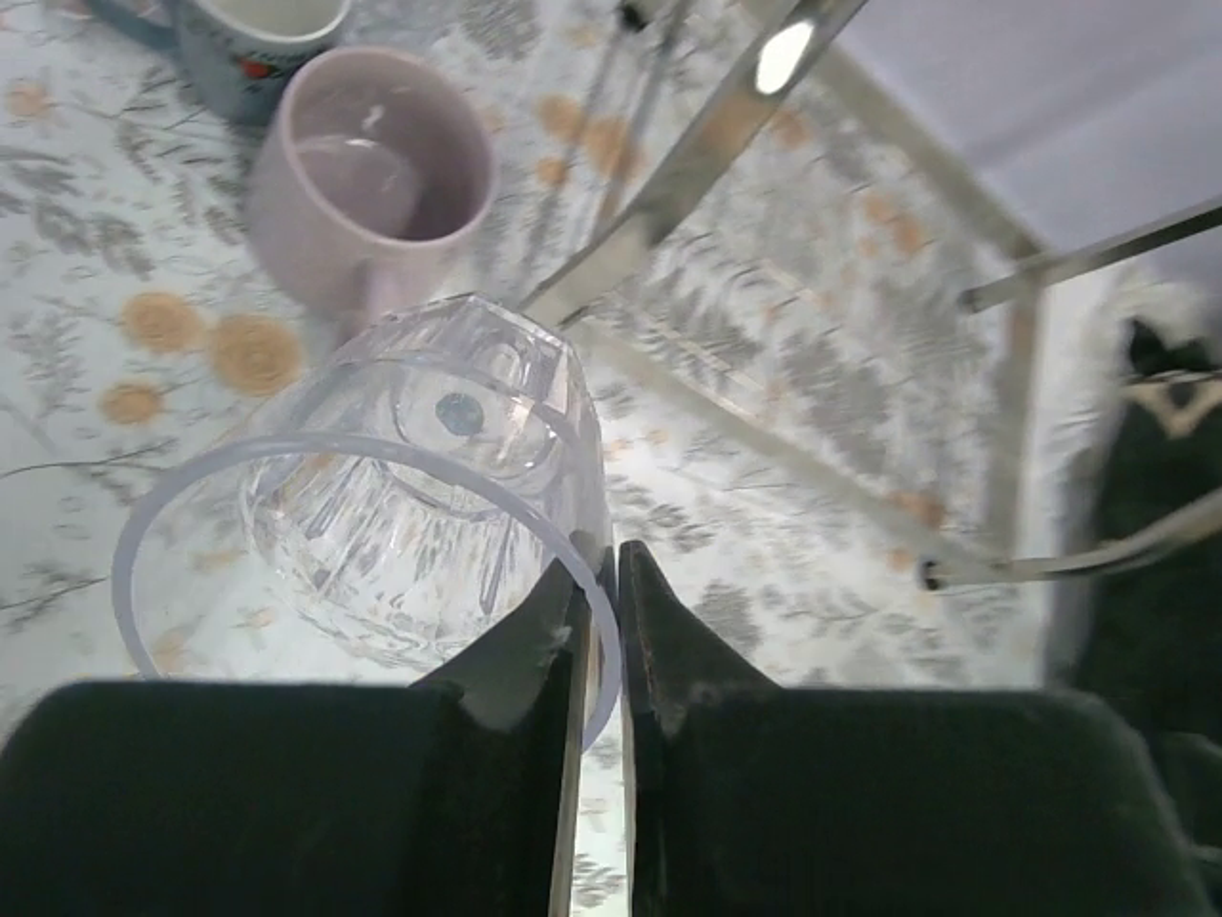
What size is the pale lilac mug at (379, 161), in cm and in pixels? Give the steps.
Real span ≈ 12.1 cm
Edges: (290, 295), (438, 74)
Apparent span = sqrt((438 - 290)^2 + (295 - 74)^2) = 266 px
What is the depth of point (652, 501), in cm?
45.3
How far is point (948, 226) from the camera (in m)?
0.663
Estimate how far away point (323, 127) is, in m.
0.360
